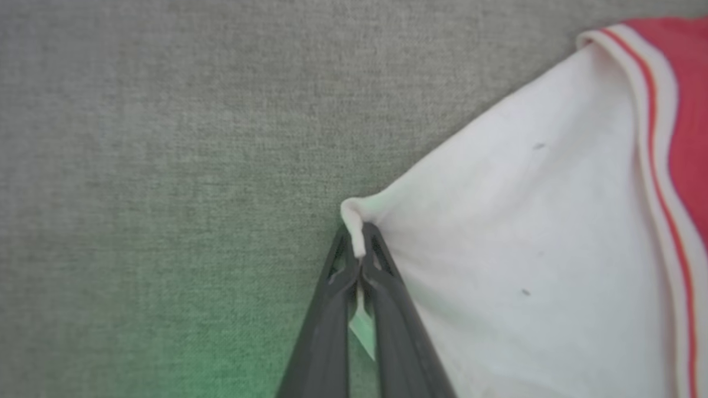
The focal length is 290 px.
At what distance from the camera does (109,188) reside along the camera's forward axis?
0.310 feet

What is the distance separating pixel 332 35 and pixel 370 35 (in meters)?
0.014

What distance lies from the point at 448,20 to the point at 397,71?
0.092 ft

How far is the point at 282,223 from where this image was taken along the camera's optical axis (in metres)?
0.098

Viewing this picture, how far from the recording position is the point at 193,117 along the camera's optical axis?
0.096 m

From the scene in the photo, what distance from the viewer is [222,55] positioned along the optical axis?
0.317 feet

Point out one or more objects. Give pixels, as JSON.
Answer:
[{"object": "white sleeve", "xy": [514, 249]}]

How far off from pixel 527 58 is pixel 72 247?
0.175m

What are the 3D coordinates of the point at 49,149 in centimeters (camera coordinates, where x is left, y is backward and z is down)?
(10.2, -9.4, -1.7)

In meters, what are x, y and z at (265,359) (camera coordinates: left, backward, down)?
(0.029, -0.098, 0.053)

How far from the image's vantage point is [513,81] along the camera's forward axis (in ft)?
0.347

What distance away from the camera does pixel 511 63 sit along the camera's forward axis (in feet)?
0.348

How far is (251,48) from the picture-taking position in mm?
97

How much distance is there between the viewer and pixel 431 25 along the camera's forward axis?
10.3 cm

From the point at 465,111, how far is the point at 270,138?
0.232 ft
